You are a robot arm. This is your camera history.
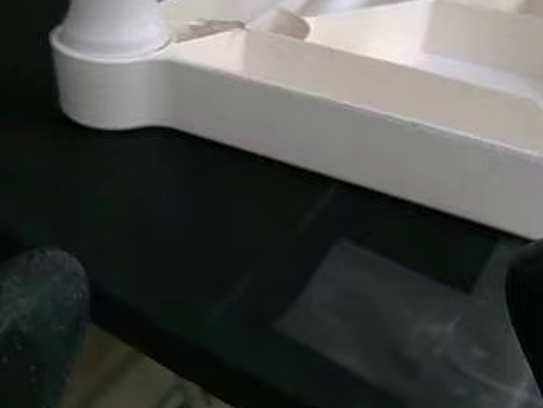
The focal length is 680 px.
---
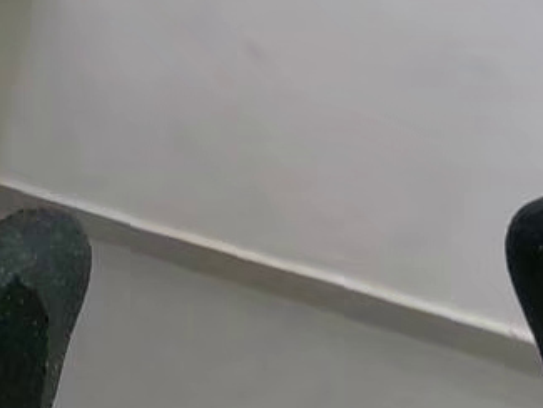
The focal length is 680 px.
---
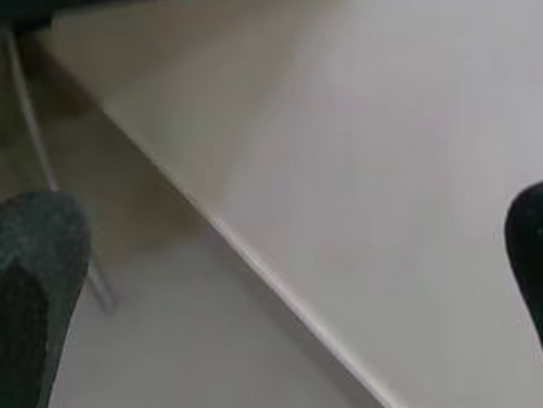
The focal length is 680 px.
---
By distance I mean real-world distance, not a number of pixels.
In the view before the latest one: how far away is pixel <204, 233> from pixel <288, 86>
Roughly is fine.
33 centimetres.
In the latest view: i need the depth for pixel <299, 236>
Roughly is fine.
97 centimetres.
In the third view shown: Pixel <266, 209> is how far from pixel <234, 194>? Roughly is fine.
7 centimetres.
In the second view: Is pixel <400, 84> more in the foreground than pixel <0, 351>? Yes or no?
No.
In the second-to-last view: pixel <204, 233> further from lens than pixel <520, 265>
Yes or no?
Yes.
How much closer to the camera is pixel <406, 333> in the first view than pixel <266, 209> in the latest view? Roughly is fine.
75 centimetres.
